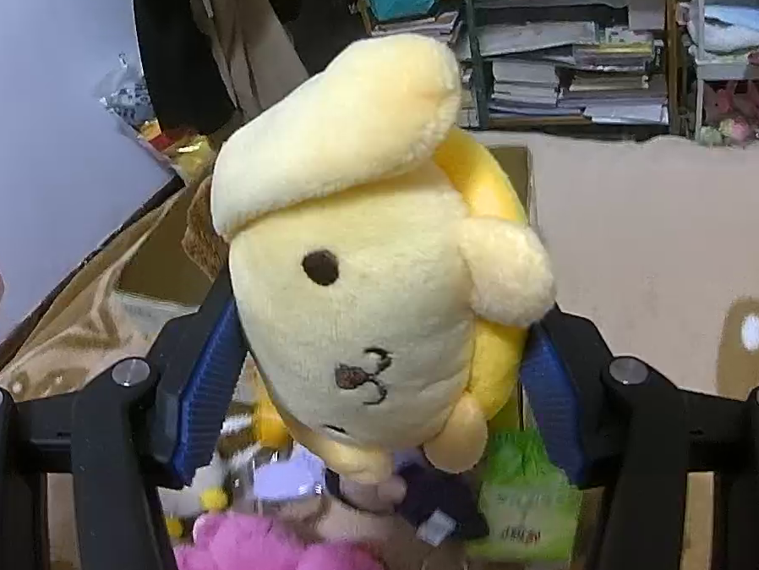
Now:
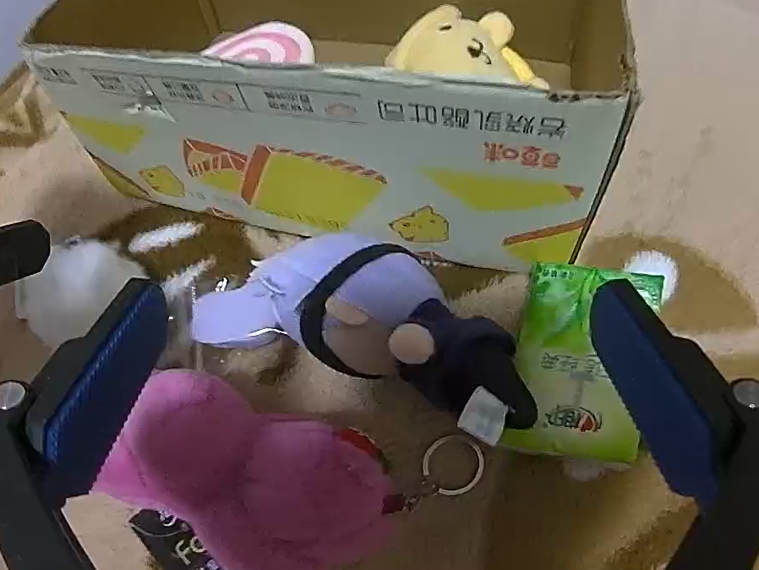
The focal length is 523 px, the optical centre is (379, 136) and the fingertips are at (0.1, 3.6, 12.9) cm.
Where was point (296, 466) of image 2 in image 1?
[327, 567]
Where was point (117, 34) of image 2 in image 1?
[181, 288]
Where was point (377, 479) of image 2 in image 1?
out of view
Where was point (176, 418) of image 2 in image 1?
[246, 541]
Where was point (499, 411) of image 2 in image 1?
[447, 525]
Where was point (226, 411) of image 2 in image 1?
[280, 538]
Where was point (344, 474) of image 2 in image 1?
out of view
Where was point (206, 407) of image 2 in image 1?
[266, 535]
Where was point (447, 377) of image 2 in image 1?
[418, 508]
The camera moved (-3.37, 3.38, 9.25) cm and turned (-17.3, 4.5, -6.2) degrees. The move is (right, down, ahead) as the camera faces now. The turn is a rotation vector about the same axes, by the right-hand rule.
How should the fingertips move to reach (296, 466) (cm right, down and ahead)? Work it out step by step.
Same point in image 1: (327, 567)
Lens distortion: too large to triangulate
Estimated depth ~ 13.2 cm
Right of the camera ~ -2.5 cm
Down from the camera ~ 9.8 cm
Offset = (right, down, depth) - fingertips = (-2.5, 9.8, 13.2) - (0.1, 3.6, 12.9) = (-2.6, 6.2, 0.3) cm
Is that point where the fingertips would close? no
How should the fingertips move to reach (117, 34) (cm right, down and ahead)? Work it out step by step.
Same point in image 1: (181, 288)
Lens distortion: too large to triangulate
Estimated depth ~ 25.7 cm
Right of the camera ~ -14.4 cm
Down from the camera ~ -5.6 cm
Offset = (right, down, depth) - fingertips = (-14.4, -5.6, 25.7) - (0.1, 3.6, 12.9) = (-14.5, -9.2, 12.8) cm
Is that point where the fingertips would close? no
